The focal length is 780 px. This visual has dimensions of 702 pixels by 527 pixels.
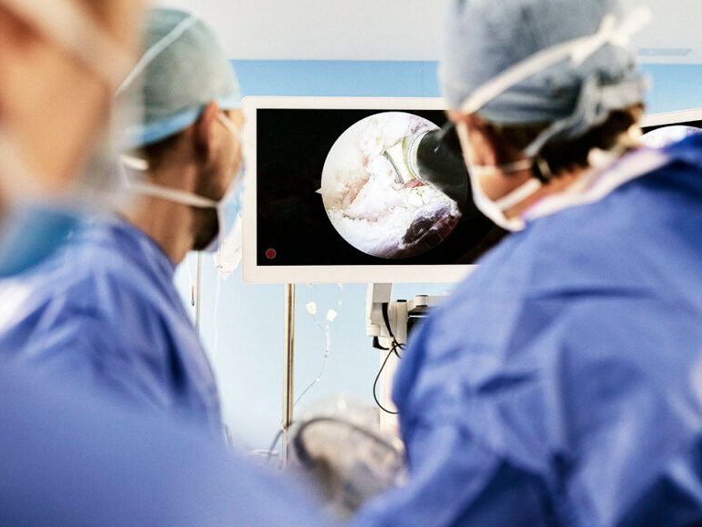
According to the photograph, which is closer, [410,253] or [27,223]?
[27,223]

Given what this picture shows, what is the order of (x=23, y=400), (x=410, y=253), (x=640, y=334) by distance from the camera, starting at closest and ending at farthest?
(x=23, y=400) → (x=640, y=334) → (x=410, y=253)

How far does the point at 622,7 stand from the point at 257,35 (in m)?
3.42

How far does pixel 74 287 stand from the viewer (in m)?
0.81

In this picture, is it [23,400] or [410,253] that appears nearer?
[23,400]

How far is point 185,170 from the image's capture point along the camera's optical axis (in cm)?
103

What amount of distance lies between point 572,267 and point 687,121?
146cm

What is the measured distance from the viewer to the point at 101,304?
2.65 ft

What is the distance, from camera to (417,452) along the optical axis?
793 mm

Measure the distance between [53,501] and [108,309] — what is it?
22.9 inches

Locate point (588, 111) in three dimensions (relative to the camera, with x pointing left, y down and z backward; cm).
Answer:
(-30, -19, -97)

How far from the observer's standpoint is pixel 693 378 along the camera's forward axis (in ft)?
2.34

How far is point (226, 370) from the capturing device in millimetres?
4257

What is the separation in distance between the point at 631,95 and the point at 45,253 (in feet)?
2.64

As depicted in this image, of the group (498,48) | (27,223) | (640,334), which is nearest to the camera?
(27,223)

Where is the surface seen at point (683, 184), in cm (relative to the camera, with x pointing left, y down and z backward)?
(-37, -9, -87)

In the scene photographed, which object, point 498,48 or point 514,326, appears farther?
point 498,48

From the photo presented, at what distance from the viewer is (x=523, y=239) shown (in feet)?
2.90

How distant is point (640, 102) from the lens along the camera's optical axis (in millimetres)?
1022

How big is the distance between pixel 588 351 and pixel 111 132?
19.6 inches

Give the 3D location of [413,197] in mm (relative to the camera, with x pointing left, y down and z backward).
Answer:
(-155, -164, -1950)

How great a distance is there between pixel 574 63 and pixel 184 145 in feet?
1.65

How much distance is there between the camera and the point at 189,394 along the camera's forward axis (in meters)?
0.86
